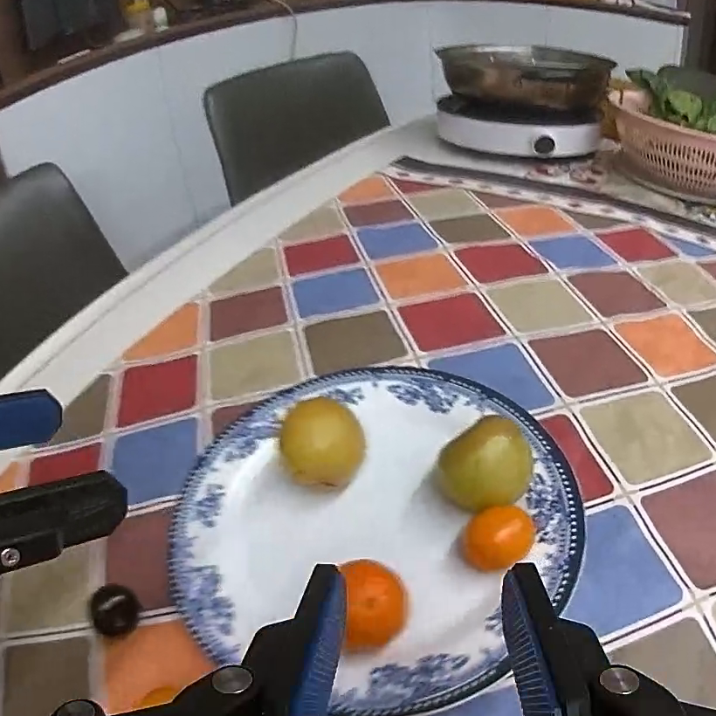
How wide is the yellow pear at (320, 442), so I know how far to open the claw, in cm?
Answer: About 4.6 centimetres.
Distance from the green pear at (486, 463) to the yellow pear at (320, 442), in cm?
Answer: That's roughly 8.4 centimetres.
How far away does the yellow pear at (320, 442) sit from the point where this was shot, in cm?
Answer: 27.0 centimetres, roughly.
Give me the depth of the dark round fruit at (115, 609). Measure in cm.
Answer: Maybe 22.5 centimetres.
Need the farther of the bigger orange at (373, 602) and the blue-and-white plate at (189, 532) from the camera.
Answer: The blue-and-white plate, it's more distant.
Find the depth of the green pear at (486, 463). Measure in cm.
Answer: 25.6 centimetres or so.
